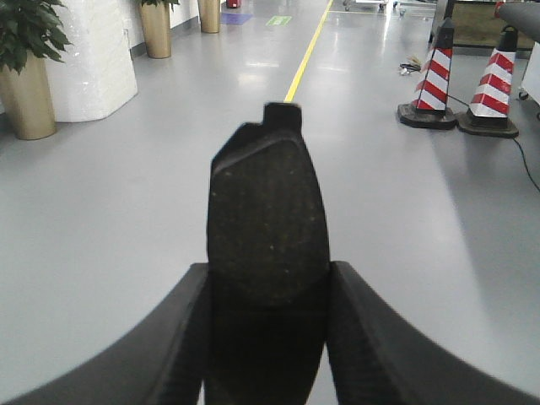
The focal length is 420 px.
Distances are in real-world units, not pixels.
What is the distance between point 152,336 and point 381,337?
0.048m

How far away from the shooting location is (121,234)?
1.784 meters

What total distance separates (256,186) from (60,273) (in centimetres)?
168.4

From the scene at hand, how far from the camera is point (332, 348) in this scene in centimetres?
11.9

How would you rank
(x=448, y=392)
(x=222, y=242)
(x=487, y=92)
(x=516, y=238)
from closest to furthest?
(x=448, y=392), (x=222, y=242), (x=516, y=238), (x=487, y=92)

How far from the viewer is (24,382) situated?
1.196 m

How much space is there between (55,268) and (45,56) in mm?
1360

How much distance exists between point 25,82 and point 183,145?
949mm

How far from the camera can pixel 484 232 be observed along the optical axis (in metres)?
1.856

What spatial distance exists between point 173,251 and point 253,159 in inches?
64.35

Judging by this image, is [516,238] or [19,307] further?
[516,238]

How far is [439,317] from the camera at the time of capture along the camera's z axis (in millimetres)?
1440

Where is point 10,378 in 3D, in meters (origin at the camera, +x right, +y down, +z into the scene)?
(-0.746, 0.543, 1.207)

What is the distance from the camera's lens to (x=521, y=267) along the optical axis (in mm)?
1669

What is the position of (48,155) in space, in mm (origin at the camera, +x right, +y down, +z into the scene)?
(-1272, -198, 2418)

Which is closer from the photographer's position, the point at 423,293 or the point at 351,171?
the point at 423,293

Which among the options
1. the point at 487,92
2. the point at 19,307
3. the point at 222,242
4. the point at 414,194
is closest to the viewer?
the point at 222,242

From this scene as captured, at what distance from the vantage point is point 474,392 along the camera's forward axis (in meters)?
0.067

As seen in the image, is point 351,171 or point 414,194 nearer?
point 414,194

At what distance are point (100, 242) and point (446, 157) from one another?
1943 millimetres

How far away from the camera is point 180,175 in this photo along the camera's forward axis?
2.213m

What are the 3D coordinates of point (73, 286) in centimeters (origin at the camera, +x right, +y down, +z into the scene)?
(-70.8, 34.9, 152.2)

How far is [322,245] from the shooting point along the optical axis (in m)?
0.120
